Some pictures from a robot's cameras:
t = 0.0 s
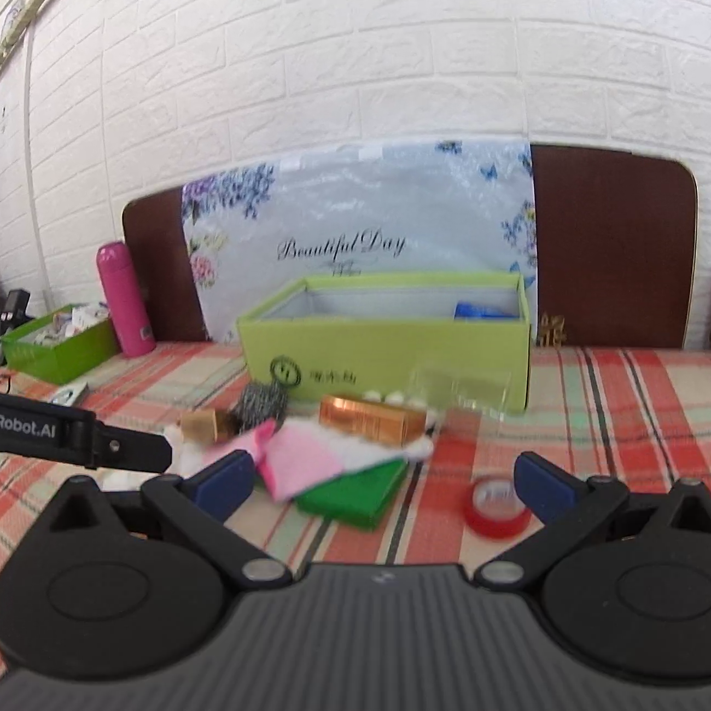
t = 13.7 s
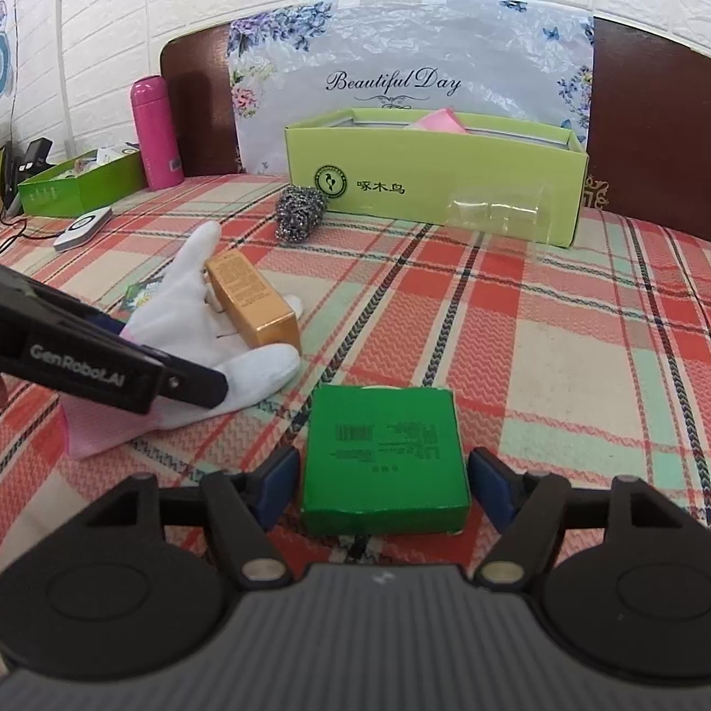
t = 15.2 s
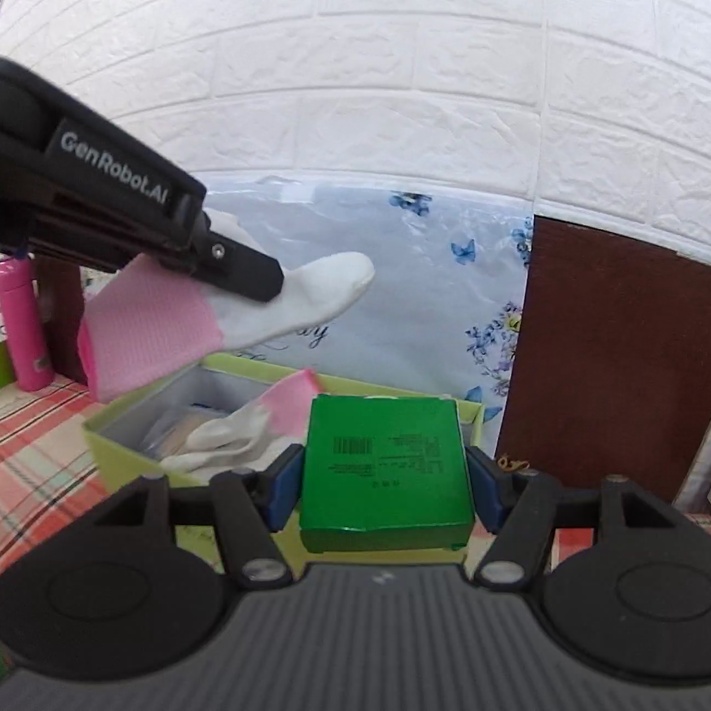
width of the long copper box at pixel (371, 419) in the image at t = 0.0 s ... 3.0 centimeters
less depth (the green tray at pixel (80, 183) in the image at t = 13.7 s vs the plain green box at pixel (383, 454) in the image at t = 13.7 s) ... the plain green box
